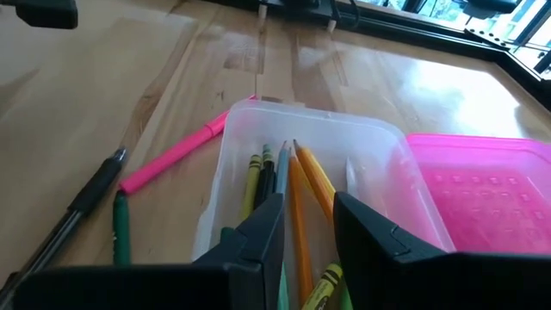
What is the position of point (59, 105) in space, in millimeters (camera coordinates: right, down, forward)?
(-169, -39, 213)

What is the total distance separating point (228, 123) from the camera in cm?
20.3

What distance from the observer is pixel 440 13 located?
2.812 m

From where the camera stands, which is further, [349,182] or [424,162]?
[424,162]

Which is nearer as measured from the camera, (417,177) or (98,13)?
(417,177)

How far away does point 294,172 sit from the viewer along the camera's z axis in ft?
0.647

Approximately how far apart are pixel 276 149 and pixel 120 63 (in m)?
0.178

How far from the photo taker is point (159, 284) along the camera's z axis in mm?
36

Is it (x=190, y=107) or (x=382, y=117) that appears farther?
(x=382, y=117)

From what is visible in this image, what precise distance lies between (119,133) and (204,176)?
0.243 ft

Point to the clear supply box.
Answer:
[310,172]

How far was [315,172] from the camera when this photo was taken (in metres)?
0.192

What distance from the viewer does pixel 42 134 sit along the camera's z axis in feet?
0.630

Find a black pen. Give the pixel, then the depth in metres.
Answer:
(86, 202), 0.158 metres

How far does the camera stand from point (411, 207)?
0.195 meters

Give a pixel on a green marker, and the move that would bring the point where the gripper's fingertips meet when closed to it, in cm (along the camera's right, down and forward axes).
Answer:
[120, 228], offset (-9.9, 2.1, 4.6)

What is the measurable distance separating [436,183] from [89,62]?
0.327m

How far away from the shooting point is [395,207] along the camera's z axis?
205 mm

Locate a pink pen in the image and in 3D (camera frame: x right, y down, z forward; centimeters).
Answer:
(176,155), at (-7.2, -0.1, 19.6)

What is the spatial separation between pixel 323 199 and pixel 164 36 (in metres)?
0.265

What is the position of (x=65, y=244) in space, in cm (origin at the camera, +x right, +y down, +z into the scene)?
(-11.2, 4.6, 14.5)
